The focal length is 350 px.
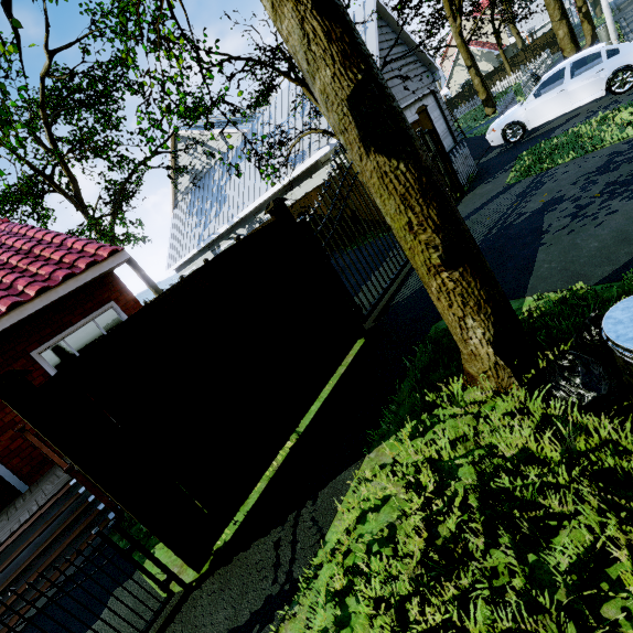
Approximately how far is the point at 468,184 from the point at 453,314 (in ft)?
30.7

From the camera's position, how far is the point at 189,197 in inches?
926

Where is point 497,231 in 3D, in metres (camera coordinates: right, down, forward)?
(3.42, -1.61, 6.71)

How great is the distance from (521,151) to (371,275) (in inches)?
257

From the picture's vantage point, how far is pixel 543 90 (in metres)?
12.1

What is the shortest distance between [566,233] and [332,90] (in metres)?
4.48

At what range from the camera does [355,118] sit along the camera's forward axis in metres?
2.67

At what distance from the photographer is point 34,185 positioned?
18.3 metres

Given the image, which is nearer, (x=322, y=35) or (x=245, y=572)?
(x=322, y=35)

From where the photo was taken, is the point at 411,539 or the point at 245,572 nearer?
the point at 411,539

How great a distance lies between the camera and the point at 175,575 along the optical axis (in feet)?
11.5

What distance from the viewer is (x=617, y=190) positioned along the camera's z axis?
5.60 metres

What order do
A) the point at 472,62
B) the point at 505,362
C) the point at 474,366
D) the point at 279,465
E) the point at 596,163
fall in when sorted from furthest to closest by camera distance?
the point at 472,62, the point at 596,163, the point at 279,465, the point at 474,366, the point at 505,362

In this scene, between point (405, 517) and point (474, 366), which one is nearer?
point (405, 517)

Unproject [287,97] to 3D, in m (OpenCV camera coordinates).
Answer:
(-1.29, -9.67, 15.78)

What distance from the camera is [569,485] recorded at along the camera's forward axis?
2.31 meters

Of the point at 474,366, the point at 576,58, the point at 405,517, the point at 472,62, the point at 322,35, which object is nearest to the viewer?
the point at 322,35

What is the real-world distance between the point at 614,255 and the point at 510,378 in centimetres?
243

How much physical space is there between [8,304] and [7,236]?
14.5ft

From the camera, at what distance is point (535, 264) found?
5.03m

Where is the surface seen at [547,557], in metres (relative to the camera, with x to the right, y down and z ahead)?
(1.43, 1.49, 2.17)

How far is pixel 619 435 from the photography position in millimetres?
2544

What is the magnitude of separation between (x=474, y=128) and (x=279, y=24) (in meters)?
22.7
